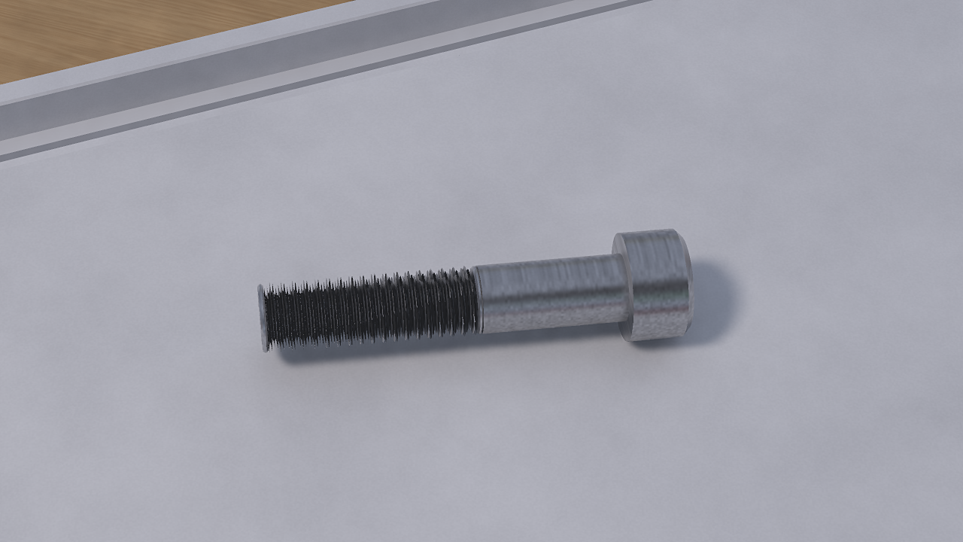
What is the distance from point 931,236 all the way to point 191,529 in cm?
24.0

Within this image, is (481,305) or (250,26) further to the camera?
(250,26)

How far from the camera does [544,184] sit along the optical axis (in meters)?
0.628

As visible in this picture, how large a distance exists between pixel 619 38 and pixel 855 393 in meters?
0.159

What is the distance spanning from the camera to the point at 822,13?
26.99 inches

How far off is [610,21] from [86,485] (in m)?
0.243

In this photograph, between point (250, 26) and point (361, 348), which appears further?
point (250, 26)

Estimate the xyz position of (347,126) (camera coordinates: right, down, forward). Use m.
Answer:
(-0.042, -0.045, 0.642)

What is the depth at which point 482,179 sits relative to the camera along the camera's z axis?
0.628m

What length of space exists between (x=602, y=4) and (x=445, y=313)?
0.362 metres

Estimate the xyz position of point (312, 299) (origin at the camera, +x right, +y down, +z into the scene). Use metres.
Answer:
(-0.047, 0.008, 0.565)

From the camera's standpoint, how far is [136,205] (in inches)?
24.26

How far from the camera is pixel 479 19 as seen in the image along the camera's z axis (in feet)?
2.911

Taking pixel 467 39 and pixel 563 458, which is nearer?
pixel 563 458

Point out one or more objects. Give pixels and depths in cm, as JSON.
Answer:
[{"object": "bolt", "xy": [499, 297], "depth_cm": 56.6}]

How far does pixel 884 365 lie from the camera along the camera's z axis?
1.919 ft

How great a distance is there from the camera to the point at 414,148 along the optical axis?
0.636 meters

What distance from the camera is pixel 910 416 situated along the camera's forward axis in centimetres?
57.3
